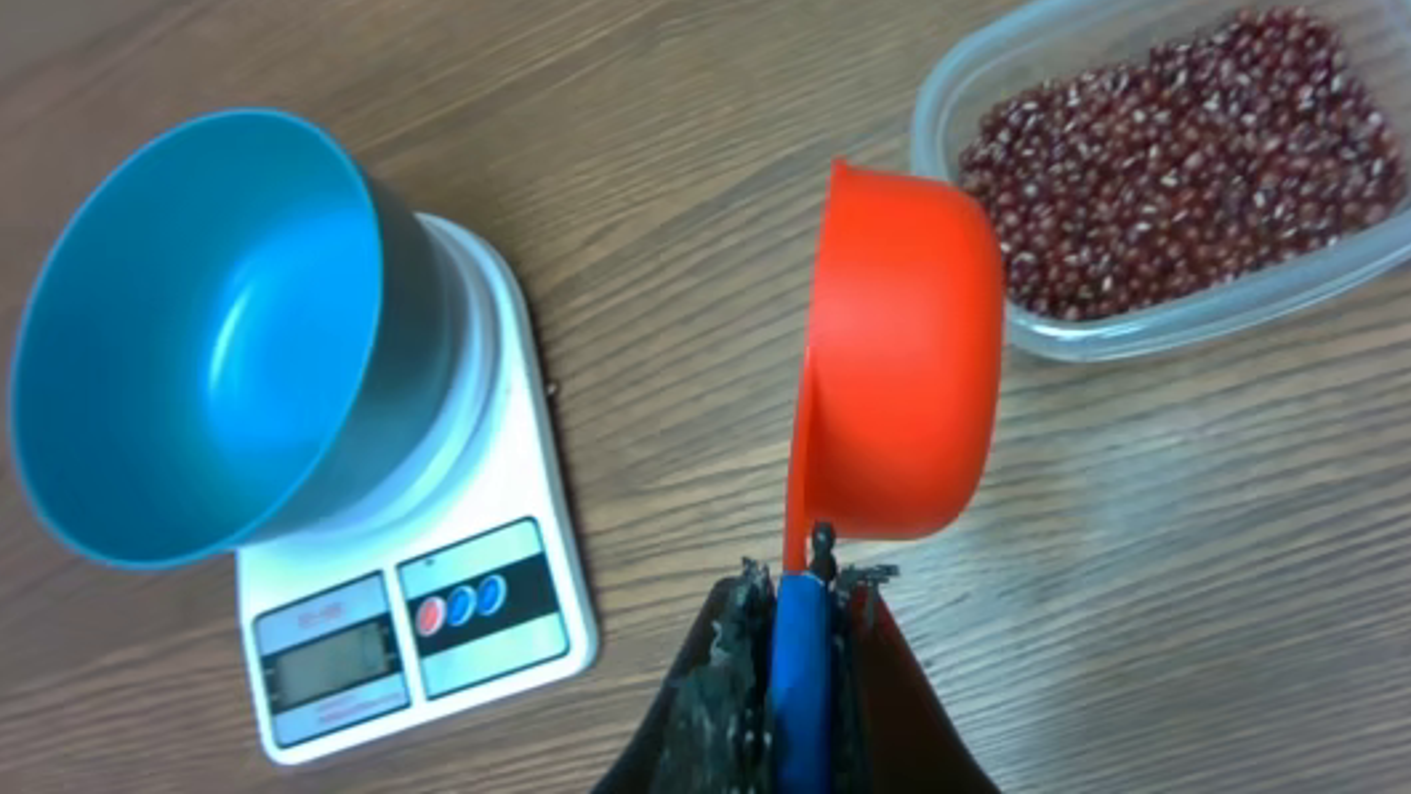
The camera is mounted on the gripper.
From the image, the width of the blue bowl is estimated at 0.167 m.
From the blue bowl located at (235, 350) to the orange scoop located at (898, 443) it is 0.375 m.
